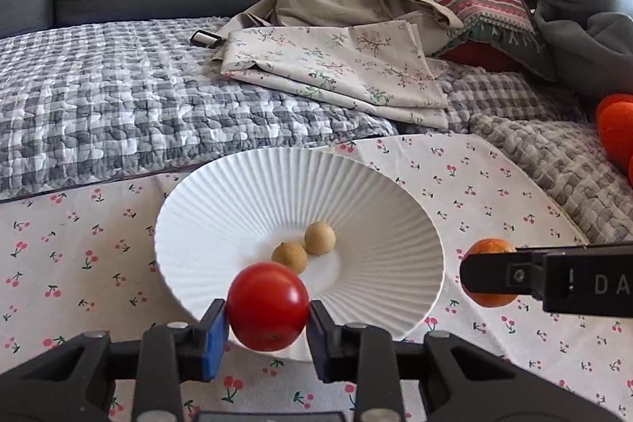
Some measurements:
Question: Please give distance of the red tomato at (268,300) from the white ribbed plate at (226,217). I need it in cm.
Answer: 17.7 centimeters.

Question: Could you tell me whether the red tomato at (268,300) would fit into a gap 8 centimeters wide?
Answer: Yes.

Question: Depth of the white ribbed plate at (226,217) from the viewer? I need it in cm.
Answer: 30.9 centimeters.

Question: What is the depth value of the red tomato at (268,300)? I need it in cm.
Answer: 13.8 centimeters.

